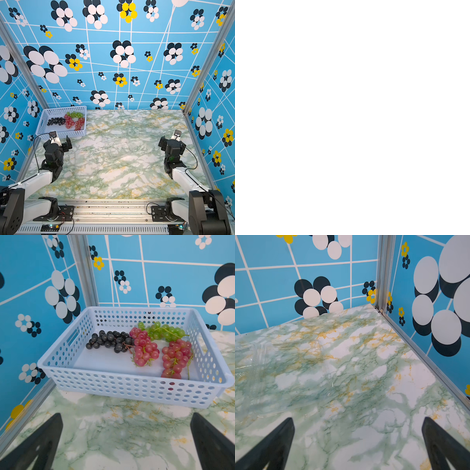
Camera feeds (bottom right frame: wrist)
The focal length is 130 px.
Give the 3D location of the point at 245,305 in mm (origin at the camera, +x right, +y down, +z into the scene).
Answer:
(-322, -133, 397)

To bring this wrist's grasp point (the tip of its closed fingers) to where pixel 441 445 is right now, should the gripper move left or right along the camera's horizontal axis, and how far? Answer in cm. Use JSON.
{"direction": "right", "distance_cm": 4.4}

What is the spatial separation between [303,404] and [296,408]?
0.014m

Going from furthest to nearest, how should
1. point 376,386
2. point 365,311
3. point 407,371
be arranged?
point 365,311, point 407,371, point 376,386

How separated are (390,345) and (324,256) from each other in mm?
319

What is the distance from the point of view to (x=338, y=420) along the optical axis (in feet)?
0.756

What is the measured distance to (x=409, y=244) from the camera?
353mm

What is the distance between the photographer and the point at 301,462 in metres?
0.196

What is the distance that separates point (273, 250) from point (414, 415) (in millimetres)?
491

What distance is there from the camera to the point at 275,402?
0.840ft

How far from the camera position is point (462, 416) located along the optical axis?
228 mm

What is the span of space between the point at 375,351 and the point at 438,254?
24.8 centimetres

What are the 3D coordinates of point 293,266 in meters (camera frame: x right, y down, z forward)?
(-0.171, -0.235, 0.383)

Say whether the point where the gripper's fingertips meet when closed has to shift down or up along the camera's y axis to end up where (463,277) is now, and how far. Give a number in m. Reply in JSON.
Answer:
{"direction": "up", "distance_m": 0.189}

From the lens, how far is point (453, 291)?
280 mm

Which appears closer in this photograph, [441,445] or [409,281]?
[441,445]

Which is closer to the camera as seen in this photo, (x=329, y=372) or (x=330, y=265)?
(x=329, y=372)

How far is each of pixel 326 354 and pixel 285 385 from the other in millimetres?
109

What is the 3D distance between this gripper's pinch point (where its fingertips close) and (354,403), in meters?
0.159

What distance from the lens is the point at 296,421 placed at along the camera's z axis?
23.3 centimetres

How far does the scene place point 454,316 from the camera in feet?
0.959

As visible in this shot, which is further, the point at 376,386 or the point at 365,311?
the point at 365,311

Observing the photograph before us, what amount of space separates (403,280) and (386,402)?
35.6 centimetres

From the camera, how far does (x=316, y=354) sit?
335 mm

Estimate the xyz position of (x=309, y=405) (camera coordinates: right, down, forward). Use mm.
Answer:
(-80, 94, 250)

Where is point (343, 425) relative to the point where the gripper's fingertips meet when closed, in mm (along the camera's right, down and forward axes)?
(-16, 66, 129)

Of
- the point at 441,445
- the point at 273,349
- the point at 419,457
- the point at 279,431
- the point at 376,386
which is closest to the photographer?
the point at 441,445
